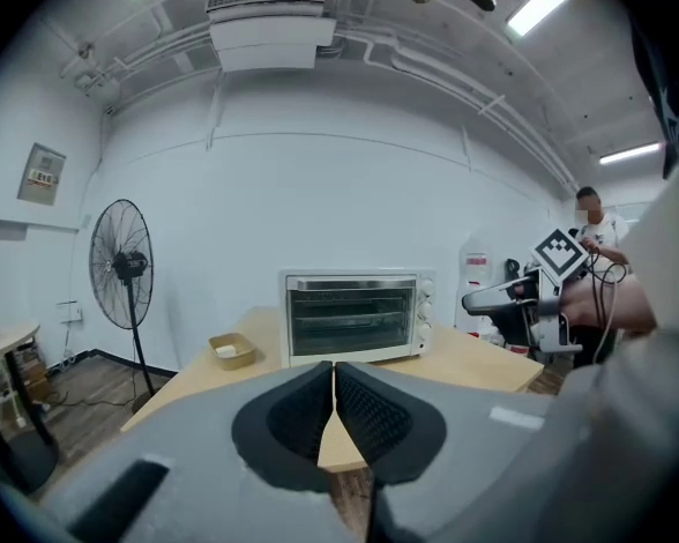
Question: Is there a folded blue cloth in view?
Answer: no

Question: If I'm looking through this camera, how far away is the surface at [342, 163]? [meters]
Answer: 1.30m

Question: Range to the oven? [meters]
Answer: 0.45m

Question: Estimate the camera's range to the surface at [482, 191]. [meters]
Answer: 1.62m

